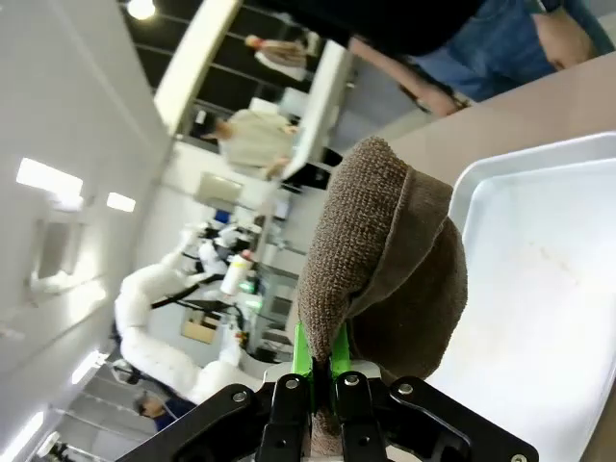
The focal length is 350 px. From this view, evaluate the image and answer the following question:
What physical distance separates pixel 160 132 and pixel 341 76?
3717 mm

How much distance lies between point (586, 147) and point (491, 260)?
0.182 meters

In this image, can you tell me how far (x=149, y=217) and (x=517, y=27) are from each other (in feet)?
18.313

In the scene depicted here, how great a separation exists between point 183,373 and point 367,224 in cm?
93.3

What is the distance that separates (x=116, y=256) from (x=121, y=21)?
312.8cm

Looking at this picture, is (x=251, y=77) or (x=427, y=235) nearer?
(x=427, y=235)

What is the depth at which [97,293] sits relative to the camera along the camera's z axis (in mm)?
3869

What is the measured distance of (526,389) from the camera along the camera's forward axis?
277 mm

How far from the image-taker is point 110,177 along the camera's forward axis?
11.228 ft

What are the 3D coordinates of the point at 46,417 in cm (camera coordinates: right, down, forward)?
(-268.3, 184.0, 253.7)

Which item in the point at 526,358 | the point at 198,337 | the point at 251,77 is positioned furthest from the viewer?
the point at 251,77

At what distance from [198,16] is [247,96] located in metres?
1.701

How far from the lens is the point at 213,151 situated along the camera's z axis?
212.50 inches

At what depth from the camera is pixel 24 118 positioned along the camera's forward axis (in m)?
1.581

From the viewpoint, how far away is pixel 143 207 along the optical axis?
5.044 m

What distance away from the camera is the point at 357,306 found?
12.7cm

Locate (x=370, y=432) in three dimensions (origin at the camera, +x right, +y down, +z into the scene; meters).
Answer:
(0.016, 0.051, 0.081)

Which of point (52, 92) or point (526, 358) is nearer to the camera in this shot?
point (526, 358)

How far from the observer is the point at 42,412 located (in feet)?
8.156

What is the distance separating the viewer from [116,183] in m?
3.657

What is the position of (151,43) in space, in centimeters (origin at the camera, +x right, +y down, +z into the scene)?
(-256.6, -318.7, 475.9)

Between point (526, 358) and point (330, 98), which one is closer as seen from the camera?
point (526, 358)

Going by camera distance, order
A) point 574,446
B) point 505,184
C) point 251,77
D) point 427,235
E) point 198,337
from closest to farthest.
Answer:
point 427,235 < point 574,446 < point 505,184 < point 198,337 < point 251,77
